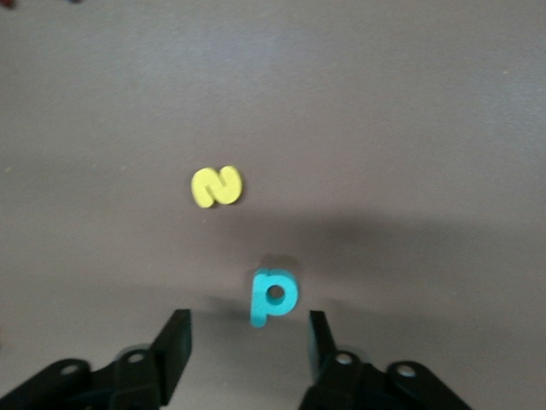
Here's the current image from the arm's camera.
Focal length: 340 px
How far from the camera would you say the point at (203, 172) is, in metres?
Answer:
0.171
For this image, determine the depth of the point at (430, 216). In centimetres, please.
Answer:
18.0
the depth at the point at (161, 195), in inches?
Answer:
7.1
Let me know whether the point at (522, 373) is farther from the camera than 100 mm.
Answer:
yes
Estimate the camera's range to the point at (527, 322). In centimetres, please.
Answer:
18.9
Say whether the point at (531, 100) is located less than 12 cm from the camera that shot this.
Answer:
no
